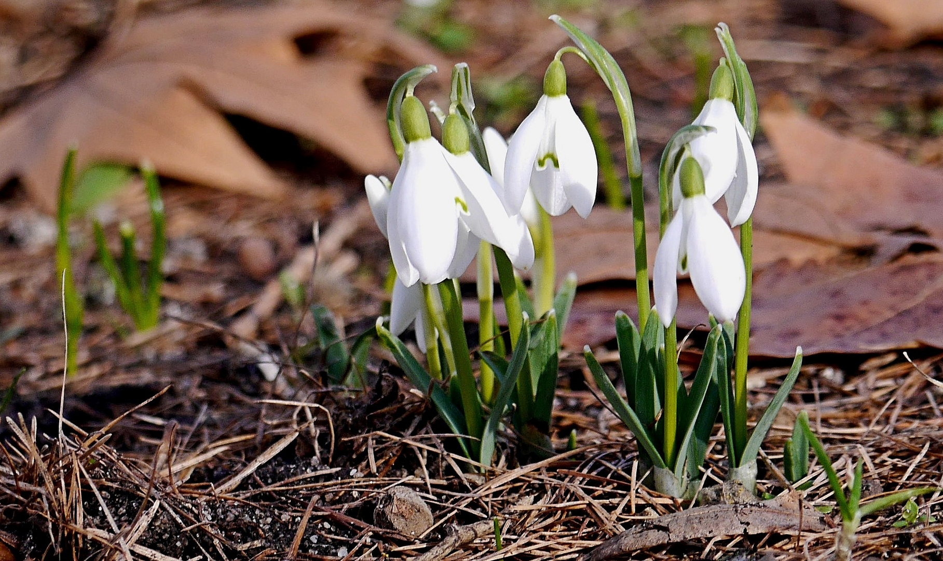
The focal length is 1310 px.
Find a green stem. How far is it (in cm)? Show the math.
Pixel: (743, 339)
Edge pixels: (737, 451), (751, 218)
Size in pixels = √((751 - 737)² + (451 - 218)²) = 233 px
Real size ≈ 4.1 cm
Distance = focal length · real size / size in pixels = 1310 · 4.1 / 233 = 23.1 cm
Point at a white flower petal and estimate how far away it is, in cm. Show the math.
Pixel: (424, 210)
Edge pixels: (422, 140), (430, 283)
Size in pixels = √((430 - 422)² + (283 - 140)²) = 143 px
Real size ≈ 2.3 cm
Distance = focal length · real size / size in pixels = 1310 · 2.3 / 143 = 21.1 cm
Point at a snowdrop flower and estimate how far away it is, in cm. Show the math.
Pixel: (443, 203)
Edge pixels: (417, 99), (454, 275)
Size in pixels = √((454 - 417)² + (275 - 99)²) = 180 px
Real size ≈ 3.0 cm
Distance = focal length · real size / size in pixels = 1310 · 3.0 / 180 = 21.8 cm
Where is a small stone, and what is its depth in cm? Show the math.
Pixel: (402, 512)
Edge pixels: (377, 504), (433, 520)
Size in pixels = √((433 - 377)² + (520 - 504)²) = 58 px
Real size ≈ 1.1 cm
Distance = focal length · real size / size in pixels = 1310 · 1.1 / 58 = 24.8 cm
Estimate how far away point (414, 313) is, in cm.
25.4
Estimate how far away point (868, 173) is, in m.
0.37
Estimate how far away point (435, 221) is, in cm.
21.2
